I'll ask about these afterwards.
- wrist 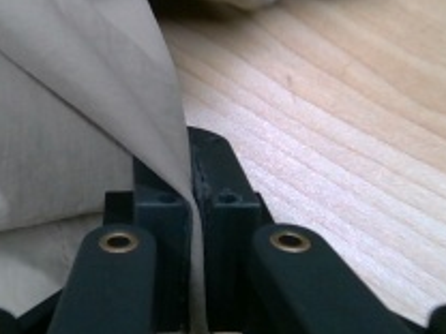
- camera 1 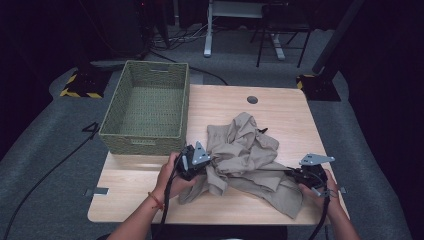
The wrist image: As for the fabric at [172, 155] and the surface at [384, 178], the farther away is the surface at [384, 178].
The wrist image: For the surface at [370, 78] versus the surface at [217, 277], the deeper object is the surface at [370, 78].
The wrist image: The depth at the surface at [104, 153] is 0.099 m.
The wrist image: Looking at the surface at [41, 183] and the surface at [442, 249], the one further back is the surface at [442, 249].
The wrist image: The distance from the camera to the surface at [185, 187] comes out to 0.086 m.
